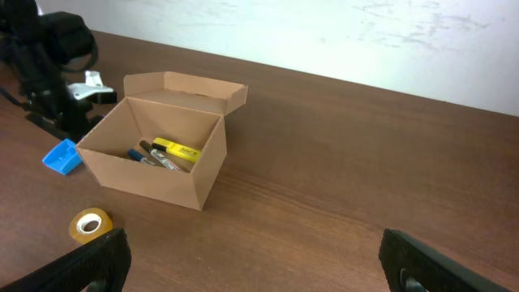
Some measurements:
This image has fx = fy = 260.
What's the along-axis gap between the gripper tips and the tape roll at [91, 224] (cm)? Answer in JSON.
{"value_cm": 25.1}
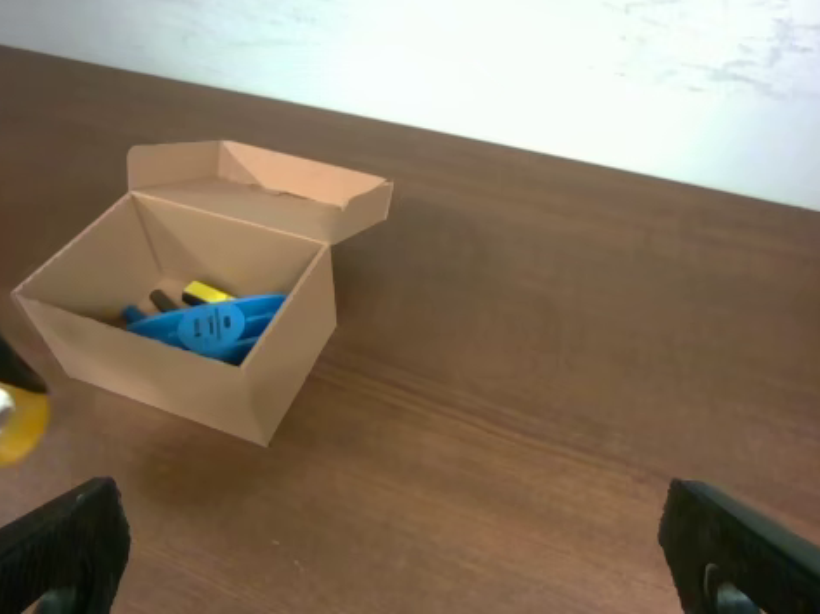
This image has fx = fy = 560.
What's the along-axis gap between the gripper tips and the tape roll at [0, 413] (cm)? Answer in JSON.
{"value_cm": 20.4}
